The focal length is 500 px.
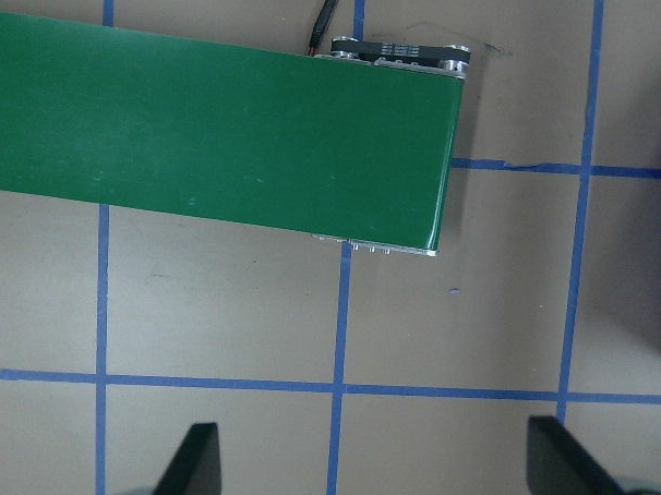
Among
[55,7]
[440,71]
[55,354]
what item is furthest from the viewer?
[55,354]

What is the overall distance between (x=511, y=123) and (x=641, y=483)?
41.9cm

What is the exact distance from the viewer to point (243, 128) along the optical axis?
432 millimetres

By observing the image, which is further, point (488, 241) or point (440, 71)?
point (488, 241)

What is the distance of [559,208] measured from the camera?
51.4 centimetres

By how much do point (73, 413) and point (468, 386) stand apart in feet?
1.36

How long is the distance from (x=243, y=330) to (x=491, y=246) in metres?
0.27

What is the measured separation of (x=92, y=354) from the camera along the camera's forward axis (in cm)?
52.2

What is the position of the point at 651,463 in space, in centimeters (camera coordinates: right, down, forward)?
(35.2, 23.7, 54.8)

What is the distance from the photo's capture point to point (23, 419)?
528mm

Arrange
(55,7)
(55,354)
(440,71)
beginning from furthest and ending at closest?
(55,354) > (55,7) > (440,71)

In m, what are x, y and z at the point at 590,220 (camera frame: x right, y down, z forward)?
(0.268, -0.028, 0.516)

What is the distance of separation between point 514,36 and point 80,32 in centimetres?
40.1

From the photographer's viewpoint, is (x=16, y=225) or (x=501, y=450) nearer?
(x=16, y=225)

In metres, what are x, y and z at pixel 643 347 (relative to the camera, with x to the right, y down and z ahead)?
(0.333, 0.106, 0.532)

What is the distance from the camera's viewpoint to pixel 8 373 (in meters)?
0.52

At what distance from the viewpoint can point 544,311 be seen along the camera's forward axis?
20.72 inches

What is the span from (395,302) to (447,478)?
0.20 meters

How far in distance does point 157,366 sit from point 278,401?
0.428 feet

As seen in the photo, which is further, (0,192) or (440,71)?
(0,192)

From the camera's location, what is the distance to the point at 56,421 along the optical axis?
0.53 metres

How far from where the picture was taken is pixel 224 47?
1.401 ft

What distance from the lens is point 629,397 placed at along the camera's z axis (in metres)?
0.54
